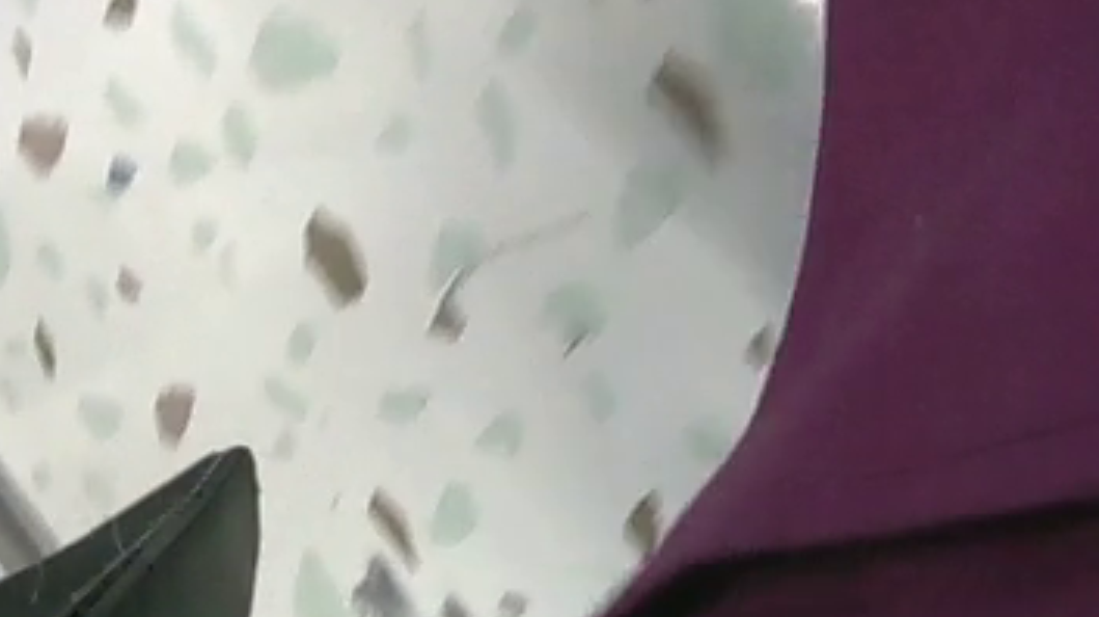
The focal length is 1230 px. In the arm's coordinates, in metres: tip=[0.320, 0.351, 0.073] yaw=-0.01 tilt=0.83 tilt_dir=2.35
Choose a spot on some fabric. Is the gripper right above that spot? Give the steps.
Fabric: pixel (1053, 10)
Where the gripper would land: (739, 349)
Error right in the image ≈ 0.044 m
Error up in the image ≈ 0.054 m
Image right, in the arm's axes = (cos(yaw), sin(yaw)) = (cos(-0.01), sin(-0.01)) = (1.000, -0.010)
Image up, in the arm's axes = (-sin(yaw), cos(yaw)) = (0.010, 1.000)
Move = error right * image right + error up * image up = 0.044 * (1.000, -0.010) + 0.054 * (0.010, 1.000) = (0.045, 0.054) m
Goal = tip + move = (0.320, 0.351) + (0.045, 0.054) = (0.365, 0.405) m
Distance to move = sqrt(0.045^2 + 0.054^2) = 0.070 m
Lined up (within 0.02 m)? 0.070 >= 0.02, so no
